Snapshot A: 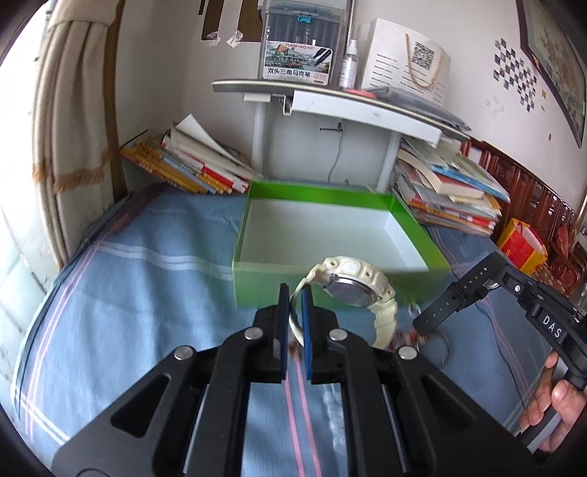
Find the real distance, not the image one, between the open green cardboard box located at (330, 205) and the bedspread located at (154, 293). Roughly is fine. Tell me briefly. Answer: My estimate is 32 cm.
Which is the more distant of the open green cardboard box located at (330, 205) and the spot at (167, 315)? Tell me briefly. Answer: The open green cardboard box located at (330, 205) is further.
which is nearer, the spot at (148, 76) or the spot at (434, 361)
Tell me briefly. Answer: The spot at (434, 361) is the nearer one.
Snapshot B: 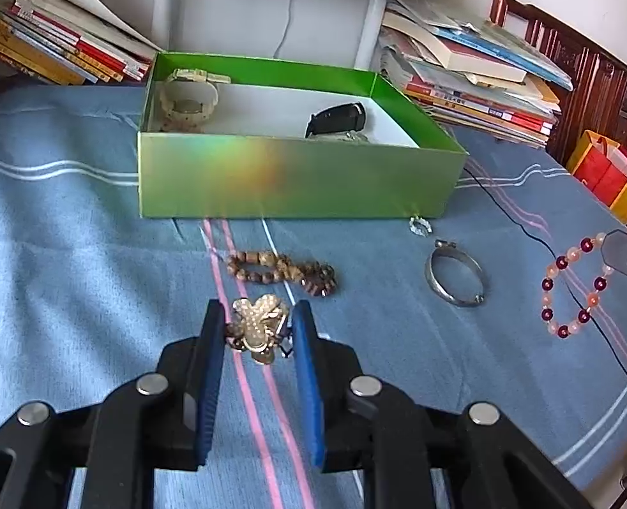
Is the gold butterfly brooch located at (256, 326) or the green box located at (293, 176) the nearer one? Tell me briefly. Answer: I'd say the gold butterfly brooch.
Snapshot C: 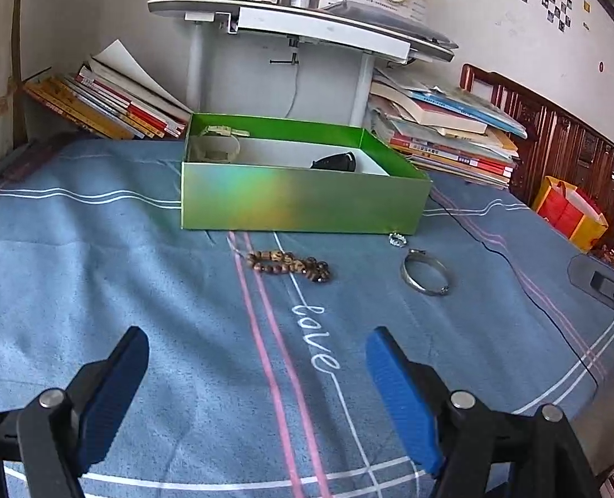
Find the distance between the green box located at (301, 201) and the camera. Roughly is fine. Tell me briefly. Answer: Roughly 34 cm from the viewpoint.
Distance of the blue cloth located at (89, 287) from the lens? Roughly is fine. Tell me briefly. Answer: It's about 23 cm away.
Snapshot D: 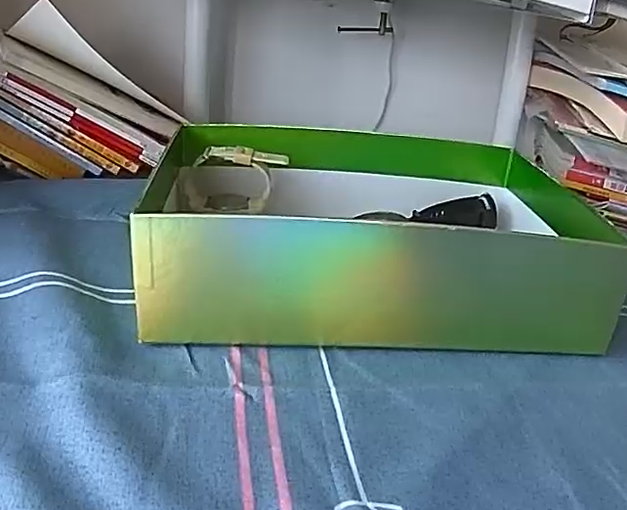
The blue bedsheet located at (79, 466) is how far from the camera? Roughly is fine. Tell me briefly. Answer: 22 cm, roughly.
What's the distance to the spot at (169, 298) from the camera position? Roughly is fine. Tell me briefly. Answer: About 29 cm.
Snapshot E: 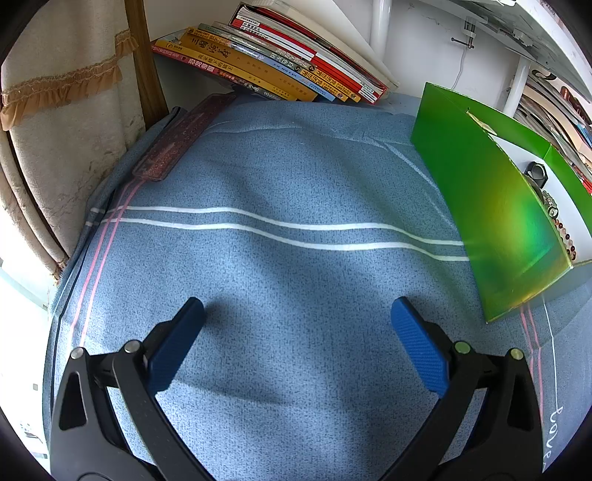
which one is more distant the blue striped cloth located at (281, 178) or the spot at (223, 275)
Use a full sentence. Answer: The blue striped cloth located at (281, 178) is the more distant one.
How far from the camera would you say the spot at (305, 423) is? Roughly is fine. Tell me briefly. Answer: Close to 8 cm.
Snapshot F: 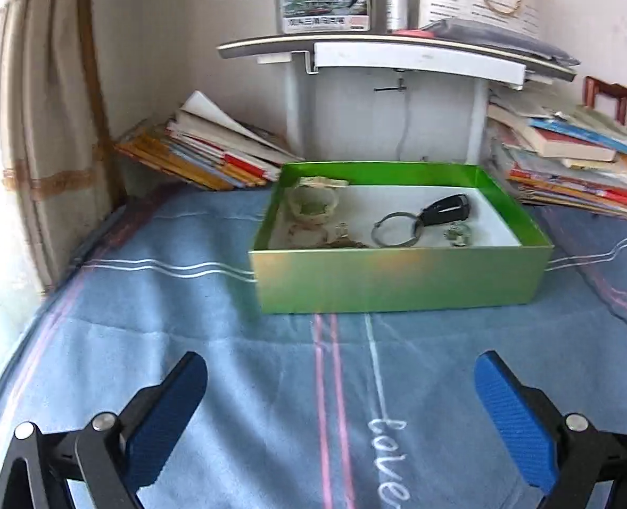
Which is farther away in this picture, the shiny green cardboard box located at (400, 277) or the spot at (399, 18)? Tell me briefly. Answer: The farther one is the spot at (399, 18).
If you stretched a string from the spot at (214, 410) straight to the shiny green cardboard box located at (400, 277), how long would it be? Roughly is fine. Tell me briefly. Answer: The distance is about 19 cm.
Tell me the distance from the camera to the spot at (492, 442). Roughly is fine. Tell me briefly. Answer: Maybe 18 cm.
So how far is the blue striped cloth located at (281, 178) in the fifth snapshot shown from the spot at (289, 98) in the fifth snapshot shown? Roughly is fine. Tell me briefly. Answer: ~16 cm
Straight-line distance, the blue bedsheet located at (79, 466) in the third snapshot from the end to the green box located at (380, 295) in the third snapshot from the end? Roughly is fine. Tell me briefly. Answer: The distance is about 17 cm.
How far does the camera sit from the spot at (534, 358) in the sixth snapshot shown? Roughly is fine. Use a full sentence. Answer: The spot at (534, 358) in the sixth snapshot shown sits about 23 cm away.
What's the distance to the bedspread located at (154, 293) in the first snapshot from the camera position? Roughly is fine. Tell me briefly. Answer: Looks like 24 cm.
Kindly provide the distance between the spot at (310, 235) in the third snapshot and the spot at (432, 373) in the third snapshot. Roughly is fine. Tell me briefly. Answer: The distance is about 28 cm.
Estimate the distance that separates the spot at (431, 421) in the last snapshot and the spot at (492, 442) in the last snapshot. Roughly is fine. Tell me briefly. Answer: Around 5 cm, point to point.
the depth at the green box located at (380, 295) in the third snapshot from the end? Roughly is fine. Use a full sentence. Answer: The camera is 30 cm from the green box located at (380, 295) in the third snapshot from the end.
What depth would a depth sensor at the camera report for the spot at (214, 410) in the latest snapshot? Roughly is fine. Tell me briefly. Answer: Roughly 22 cm from the viewpoint.
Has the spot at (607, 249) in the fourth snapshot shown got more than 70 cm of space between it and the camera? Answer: no
